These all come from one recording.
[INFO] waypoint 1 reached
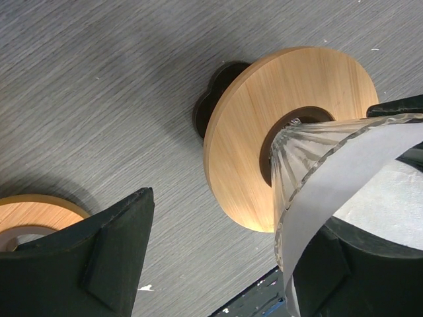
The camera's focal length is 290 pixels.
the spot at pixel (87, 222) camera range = 0.10 meters
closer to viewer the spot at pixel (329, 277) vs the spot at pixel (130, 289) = the spot at pixel (329, 277)
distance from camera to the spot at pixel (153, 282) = 0.30 meters
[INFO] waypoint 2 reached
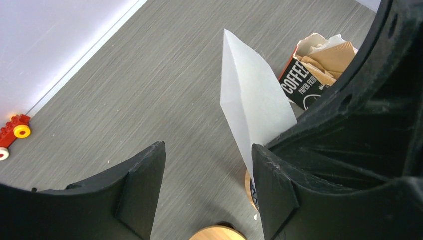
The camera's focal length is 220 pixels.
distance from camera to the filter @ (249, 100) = 0.13 meters
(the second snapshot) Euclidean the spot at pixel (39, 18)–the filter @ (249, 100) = 0.48 meters
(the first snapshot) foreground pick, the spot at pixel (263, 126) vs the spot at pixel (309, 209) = the spot at pixel (309, 209)
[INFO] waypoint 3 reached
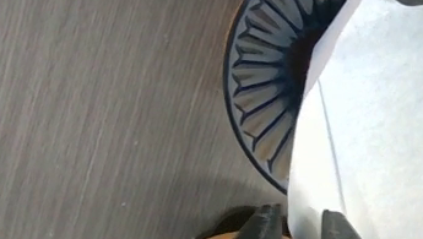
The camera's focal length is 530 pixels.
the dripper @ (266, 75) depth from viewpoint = 0.17 meters
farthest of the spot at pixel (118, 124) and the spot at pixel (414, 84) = the spot at pixel (118, 124)
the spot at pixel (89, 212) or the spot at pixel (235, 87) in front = the spot at pixel (235, 87)
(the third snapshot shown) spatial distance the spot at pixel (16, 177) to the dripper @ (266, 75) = 0.26 meters
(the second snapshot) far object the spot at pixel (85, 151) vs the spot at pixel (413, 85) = the spot at pixel (85, 151)
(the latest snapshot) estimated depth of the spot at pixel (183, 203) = 0.38 meters
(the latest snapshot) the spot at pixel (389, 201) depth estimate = 0.14 meters
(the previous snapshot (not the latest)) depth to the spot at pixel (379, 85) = 0.08 meters
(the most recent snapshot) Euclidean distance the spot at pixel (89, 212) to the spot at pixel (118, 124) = 0.07 meters
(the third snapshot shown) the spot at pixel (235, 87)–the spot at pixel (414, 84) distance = 0.06 meters
